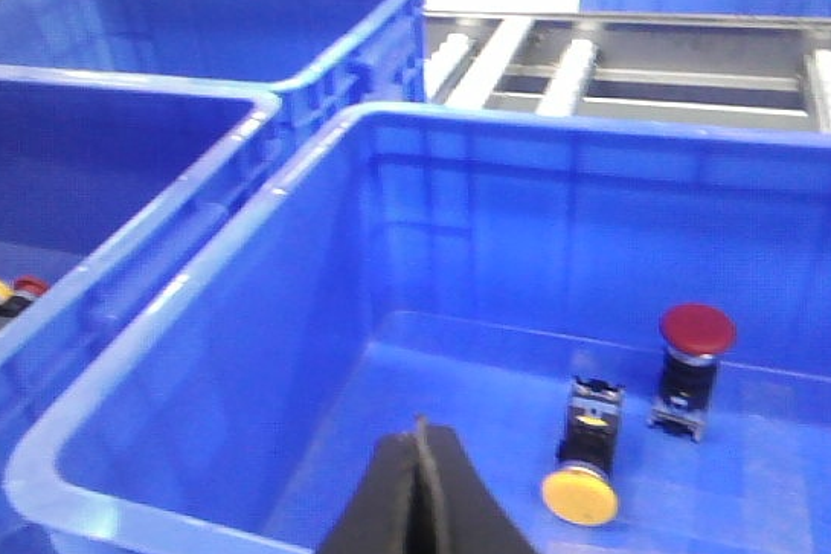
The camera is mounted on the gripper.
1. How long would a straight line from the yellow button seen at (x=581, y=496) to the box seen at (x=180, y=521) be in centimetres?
23.7
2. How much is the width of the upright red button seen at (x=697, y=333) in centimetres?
3.9
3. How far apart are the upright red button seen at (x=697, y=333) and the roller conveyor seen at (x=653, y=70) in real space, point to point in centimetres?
74.6
